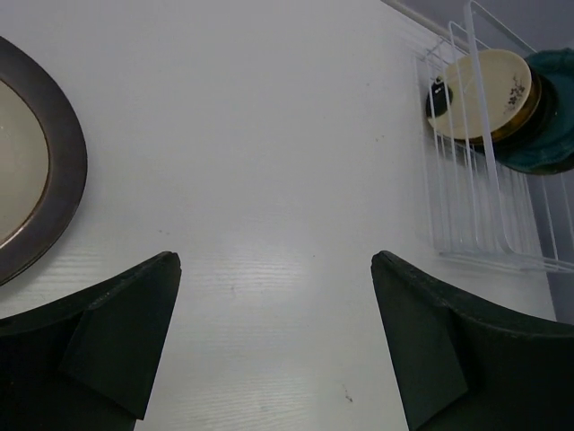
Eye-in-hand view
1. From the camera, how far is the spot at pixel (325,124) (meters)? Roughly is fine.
0.46 m
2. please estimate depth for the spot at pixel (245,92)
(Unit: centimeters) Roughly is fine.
41 cm
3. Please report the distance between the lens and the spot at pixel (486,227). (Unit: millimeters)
612 mm
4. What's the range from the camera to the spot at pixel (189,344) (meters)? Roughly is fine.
0.31 m
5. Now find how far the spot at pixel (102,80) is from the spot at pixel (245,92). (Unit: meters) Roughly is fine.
0.15 m
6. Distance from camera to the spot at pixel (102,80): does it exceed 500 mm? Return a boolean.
False
